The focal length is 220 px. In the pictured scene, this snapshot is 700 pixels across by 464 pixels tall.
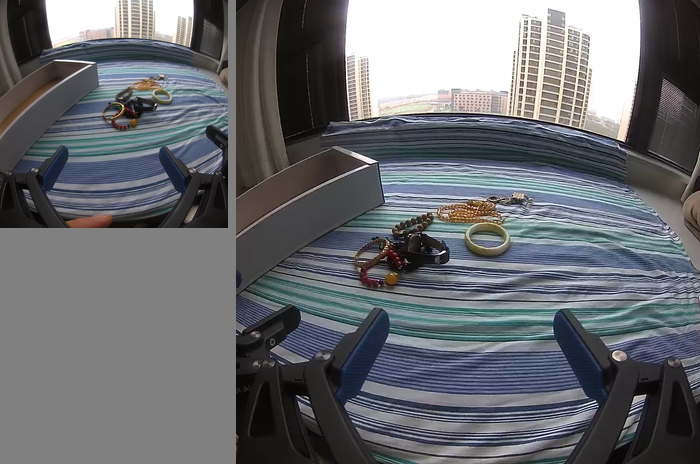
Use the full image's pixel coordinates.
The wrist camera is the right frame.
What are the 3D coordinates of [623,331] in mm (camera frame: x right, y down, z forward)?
(214, 133, 221)

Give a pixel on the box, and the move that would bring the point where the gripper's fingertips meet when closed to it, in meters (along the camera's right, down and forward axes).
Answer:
[295, 214], offset (-0.311, -0.081, 0.174)

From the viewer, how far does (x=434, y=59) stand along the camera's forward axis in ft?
2.120

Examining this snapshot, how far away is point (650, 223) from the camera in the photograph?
0.449 m

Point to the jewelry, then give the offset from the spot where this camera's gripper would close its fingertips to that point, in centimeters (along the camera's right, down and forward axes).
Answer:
[430,243], offset (-5.9, -2.7, 20.3)

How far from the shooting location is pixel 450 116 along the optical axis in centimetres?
72.2

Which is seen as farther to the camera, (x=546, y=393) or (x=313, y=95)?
(x=313, y=95)

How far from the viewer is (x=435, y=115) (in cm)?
72.9

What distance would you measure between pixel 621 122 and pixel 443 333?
1051 mm

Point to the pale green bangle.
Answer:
[488, 239]

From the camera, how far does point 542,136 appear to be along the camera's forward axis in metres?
0.646

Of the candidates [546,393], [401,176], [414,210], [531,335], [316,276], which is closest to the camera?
[546,393]

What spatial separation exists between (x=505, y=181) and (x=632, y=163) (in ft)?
1.879

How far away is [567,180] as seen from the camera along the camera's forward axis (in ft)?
1.946

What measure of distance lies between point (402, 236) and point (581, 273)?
1.000 feet

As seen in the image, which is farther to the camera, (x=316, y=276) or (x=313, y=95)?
(x=313, y=95)

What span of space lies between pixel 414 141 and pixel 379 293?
56.3 centimetres

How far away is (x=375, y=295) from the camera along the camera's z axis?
27.1 centimetres

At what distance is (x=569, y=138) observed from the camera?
64.1 cm

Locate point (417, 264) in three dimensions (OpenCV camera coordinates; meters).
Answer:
(-0.074, 0.047, 0.314)
